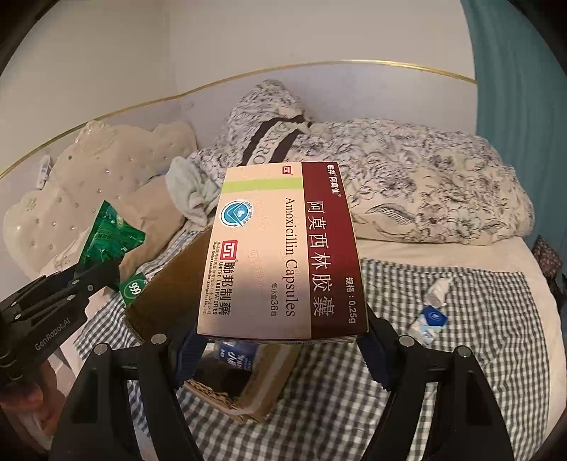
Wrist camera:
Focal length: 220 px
Taking the cloth seen at <194, 192> as the fixed target, in which direction, right or left, must the box seen at <282, 277> travel within the frame?
left
With respect to the picture, does the cloth seen at <194, 192> head down or up to reach the box seen at <282, 277>?
down
Is the box seen at <282, 277> over 5.1 inches wide? (yes/no)
no
Does the box seen at <282, 277> lie closer to the camera than the cloth seen at <194, 192>, or farther from it?
closer
